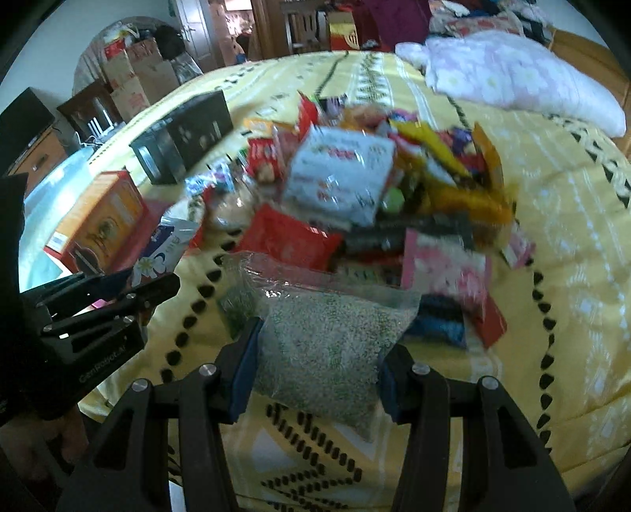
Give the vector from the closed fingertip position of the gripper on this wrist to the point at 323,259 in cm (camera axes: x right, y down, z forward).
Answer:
(0.6, -3.8, 3.1)

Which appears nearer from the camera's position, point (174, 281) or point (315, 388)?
point (315, 388)

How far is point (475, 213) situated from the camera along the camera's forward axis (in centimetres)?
18.0

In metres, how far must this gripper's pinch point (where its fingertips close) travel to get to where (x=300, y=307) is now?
0.032

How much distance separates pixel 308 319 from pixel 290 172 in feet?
0.480

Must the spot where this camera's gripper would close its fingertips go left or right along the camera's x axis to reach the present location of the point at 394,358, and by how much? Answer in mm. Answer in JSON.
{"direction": "right", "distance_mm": 30}

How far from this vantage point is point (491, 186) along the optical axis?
21.5cm

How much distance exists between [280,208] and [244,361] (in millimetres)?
157

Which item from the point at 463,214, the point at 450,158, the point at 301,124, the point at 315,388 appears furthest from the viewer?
the point at 301,124

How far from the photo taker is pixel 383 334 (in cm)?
9.2

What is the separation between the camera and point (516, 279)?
175 mm

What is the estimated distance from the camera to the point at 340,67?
632 millimetres

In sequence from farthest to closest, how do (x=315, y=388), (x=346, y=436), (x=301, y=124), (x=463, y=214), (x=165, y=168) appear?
(x=165, y=168)
(x=301, y=124)
(x=463, y=214)
(x=346, y=436)
(x=315, y=388)

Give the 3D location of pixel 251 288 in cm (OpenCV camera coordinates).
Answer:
(-3.0, 1.3, 11.3)

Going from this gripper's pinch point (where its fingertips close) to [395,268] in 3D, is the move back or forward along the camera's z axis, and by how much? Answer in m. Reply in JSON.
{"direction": "forward", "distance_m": 0.048}

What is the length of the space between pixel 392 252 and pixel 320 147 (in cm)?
10.9

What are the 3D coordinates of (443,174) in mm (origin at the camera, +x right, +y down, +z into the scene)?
(137, -92, 215)

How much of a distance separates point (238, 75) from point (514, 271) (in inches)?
41.62

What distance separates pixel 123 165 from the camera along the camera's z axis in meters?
0.419

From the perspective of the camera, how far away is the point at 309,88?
496 millimetres

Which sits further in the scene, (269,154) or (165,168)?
(165,168)

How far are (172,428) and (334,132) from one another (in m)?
0.287

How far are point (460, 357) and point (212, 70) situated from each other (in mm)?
2815

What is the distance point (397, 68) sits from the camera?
0.610m

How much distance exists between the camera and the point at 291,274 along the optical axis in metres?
0.116

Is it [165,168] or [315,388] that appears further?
[165,168]

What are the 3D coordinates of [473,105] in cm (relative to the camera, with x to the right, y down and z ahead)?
(39.1, -38.2, 39.9)
